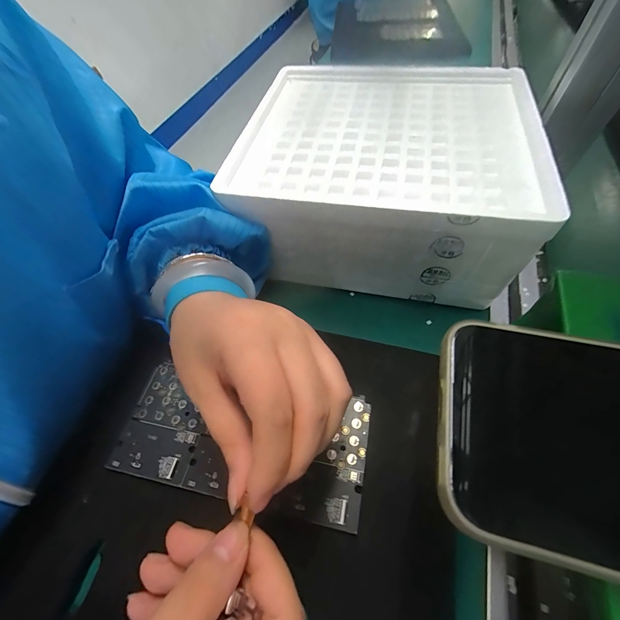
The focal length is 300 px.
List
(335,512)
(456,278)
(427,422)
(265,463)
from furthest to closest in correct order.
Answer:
1. (456,278)
2. (427,422)
3. (335,512)
4. (265,463)

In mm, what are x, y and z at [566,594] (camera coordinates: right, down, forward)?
(138, 154, 164)

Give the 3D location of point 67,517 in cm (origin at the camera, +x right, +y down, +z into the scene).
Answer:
(-15.3, 13.0, 19.1)

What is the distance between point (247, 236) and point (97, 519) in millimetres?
209

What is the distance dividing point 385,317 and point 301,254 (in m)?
0.091

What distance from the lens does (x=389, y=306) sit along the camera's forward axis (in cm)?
26.5

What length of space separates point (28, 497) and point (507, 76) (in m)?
0.453

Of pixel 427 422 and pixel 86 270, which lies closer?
pixel 86 270

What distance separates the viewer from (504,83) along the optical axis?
261mm

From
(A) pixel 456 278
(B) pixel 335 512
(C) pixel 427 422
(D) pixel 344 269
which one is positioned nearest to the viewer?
(B) pixel 335 512

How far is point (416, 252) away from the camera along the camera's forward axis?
0.212 meters

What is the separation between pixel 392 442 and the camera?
205mm

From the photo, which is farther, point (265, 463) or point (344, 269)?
point (344, 269)

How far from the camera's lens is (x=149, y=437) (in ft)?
0.695

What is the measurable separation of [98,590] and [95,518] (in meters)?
0.038

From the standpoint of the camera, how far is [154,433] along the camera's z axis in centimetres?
21.3

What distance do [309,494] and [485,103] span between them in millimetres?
329

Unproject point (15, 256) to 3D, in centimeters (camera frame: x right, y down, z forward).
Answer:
(-14.8, -2.7, 15.3)

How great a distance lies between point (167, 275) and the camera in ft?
0.658

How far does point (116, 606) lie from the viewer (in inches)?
6.97

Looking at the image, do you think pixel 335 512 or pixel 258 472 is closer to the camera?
pixel 258 472

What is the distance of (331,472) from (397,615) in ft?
0.248

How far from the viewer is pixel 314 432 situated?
0.127m
